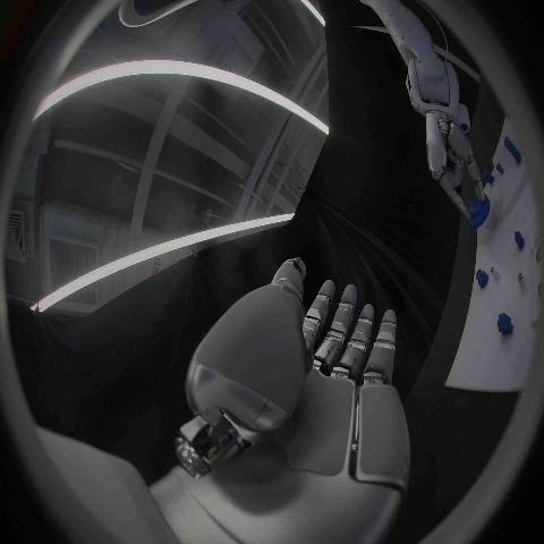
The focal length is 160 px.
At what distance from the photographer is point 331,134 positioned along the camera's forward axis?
1235 mm

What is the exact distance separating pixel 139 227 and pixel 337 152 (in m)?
2.412

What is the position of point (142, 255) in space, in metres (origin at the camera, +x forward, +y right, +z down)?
(1.101, -1.196, -0.125)

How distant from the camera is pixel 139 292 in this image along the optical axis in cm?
64.0

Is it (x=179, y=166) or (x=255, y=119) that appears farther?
(x=255, y=119)

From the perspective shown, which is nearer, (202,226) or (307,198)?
(307,198)

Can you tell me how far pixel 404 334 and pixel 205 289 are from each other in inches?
44.52

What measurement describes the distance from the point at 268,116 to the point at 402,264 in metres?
2.943

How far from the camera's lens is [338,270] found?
968mm

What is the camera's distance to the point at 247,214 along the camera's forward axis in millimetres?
3227

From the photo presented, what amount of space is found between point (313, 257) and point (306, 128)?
3.531 m

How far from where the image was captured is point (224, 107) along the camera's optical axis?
174.8cm

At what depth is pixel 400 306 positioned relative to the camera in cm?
77.2

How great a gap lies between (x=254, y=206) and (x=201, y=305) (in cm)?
284.6

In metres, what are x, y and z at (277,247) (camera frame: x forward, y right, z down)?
(1.172, 0.017, -0.153)

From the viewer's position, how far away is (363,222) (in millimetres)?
1240

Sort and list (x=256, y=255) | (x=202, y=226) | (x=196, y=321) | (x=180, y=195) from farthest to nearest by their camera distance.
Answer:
1. (x=202, y=226)
2. (x=180, y=195)
3. (x=256, y=255)
4. (x=196, y=321)

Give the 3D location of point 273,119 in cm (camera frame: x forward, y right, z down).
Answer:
(250.1, -2.2, -241.3)

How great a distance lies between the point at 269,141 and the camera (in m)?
2.710

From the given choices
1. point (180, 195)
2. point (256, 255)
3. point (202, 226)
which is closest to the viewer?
point (256, 255)

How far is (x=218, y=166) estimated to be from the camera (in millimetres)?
2215

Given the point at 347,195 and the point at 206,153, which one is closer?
the point at 347,195

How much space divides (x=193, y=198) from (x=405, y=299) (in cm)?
289.1
